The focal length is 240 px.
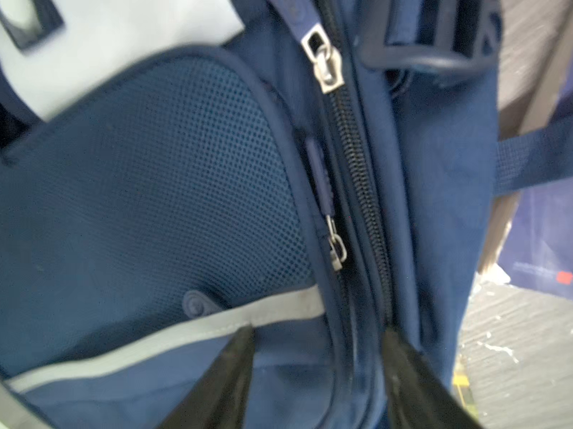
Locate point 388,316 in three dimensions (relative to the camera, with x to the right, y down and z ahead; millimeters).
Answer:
(42, 38, 94)

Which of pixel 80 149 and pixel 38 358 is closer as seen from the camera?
pixel 80 149

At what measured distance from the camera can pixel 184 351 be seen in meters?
0.120

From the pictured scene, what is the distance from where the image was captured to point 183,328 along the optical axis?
11.7 cm

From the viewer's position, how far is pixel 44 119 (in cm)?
11.8

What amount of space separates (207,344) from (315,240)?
68 mm

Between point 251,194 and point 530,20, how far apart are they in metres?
0.142

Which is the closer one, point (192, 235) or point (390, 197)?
point (390, 197)

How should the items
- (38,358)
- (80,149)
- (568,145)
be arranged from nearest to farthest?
(568,145) < (80,149) < (38,358)

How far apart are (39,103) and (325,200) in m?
0.129

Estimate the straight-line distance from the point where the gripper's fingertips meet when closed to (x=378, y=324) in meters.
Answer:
0.029

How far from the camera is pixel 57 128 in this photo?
0.112m

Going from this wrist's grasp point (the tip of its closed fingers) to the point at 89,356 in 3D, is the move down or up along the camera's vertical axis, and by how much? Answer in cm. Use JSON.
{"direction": "down", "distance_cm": 2.4}

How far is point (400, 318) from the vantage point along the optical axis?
94mm

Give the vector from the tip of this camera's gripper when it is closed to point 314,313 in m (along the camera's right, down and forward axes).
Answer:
(0.001, -0.011, 0.001)

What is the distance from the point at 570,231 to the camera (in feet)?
0.324

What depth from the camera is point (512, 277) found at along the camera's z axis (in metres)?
0.117

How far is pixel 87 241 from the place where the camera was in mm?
128

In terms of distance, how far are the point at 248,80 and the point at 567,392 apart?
0.281 meters

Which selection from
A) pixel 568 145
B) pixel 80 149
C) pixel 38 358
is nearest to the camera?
pixel 568 145

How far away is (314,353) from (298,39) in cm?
11.1

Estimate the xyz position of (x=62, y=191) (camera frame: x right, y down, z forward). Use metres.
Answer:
(-0.102, -0.010, 0.123)

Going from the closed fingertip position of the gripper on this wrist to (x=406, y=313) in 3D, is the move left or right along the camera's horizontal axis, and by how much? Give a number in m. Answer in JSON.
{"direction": "right", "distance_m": 0.039}

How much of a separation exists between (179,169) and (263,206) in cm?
3.8

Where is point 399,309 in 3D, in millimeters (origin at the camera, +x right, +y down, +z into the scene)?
(47, 36, 95)

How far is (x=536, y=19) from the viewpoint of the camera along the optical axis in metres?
0.091
